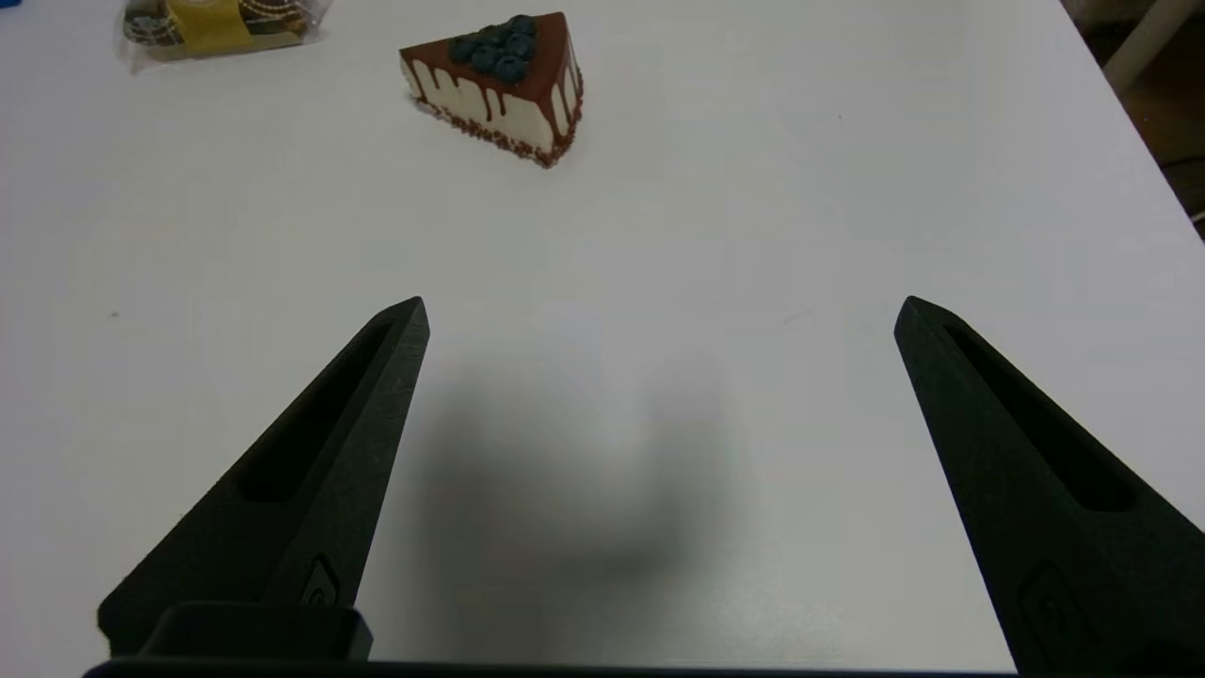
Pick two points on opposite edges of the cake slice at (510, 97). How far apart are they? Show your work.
Real size ~ 8.6 cm
Edge pixels: (438, 118), (581, 77)
Size in the image = sqrt((581 - 438)**2 + (118 - 77)**2) = 149 px
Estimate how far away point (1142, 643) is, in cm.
6.5
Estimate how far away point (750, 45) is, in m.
0.369
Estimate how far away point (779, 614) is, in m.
0.230
